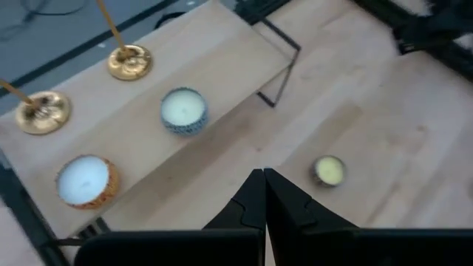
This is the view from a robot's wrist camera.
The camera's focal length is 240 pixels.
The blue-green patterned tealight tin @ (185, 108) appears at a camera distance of 31.0 cm.
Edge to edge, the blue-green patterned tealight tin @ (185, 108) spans 5.9 cm.
